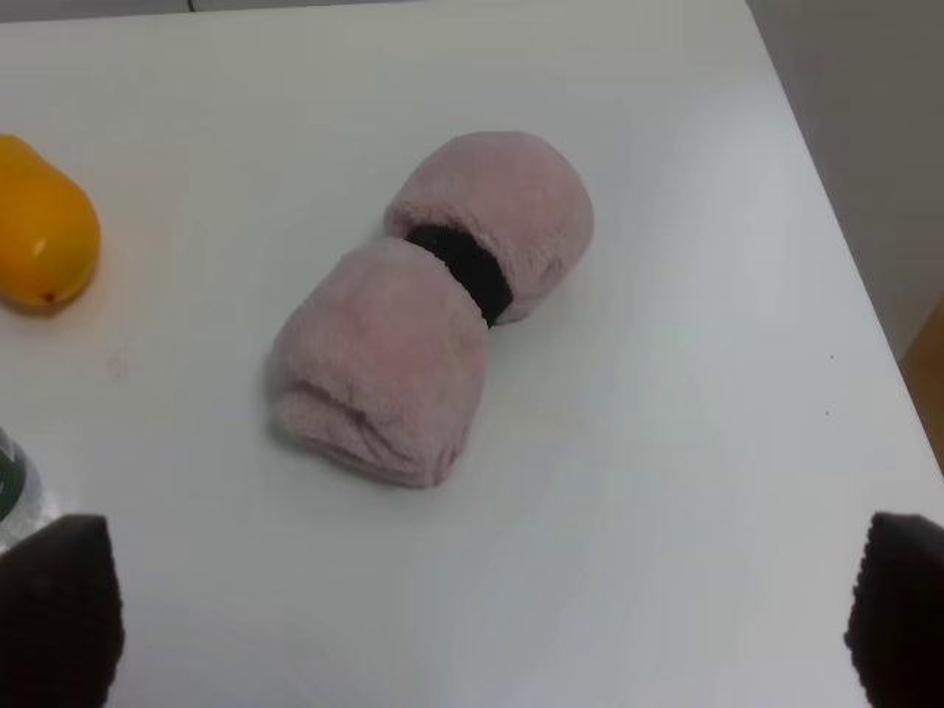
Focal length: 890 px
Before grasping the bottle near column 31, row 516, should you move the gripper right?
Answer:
Nope
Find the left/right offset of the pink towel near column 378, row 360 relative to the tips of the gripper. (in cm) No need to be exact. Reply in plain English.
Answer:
Centering the tool tip on the pink towel near column 378, row 360 calls for a sideways translation of 4 centimeters to the left.
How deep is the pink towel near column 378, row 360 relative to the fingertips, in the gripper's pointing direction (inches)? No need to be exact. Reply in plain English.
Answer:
The approach depth from the fingertips to the pink towel near column 378, row 360 is about 9 inches.
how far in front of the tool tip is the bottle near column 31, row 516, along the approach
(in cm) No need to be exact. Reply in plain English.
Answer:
Measured along the approach axis, the fingertips are short of the bottle near column 31, row 516 by 23 centimeters.
